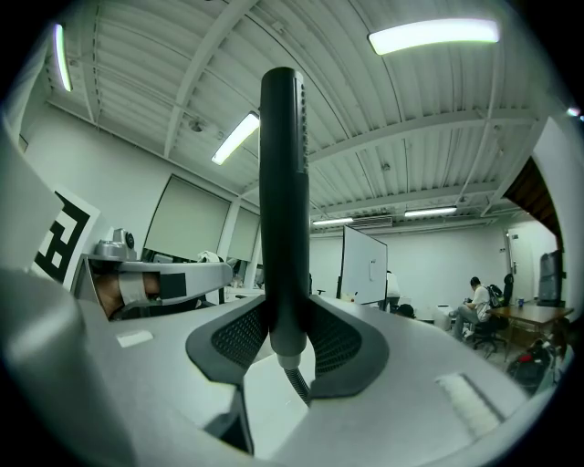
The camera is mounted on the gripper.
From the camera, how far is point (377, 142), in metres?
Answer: Roughly 1.327 metres from the viewpoint.
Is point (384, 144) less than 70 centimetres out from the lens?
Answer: no
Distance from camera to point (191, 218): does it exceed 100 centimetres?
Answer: yes
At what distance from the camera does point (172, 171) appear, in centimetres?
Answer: Roughly 220.8 centimetres from the viewpoint.
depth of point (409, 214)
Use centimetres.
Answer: About 236.7 centimetres.
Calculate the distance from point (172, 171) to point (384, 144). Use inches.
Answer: Close to 152.0 inches.
